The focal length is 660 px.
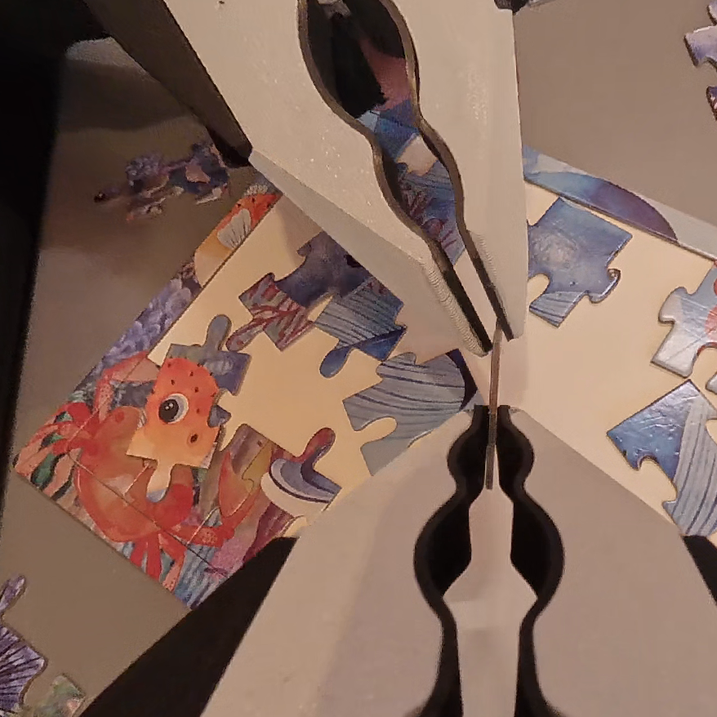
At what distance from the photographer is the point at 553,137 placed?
275mm

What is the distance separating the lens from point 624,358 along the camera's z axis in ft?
0.72

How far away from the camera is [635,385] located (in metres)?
0.21

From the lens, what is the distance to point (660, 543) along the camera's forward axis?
83mm

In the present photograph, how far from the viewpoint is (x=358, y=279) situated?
0.886 ft
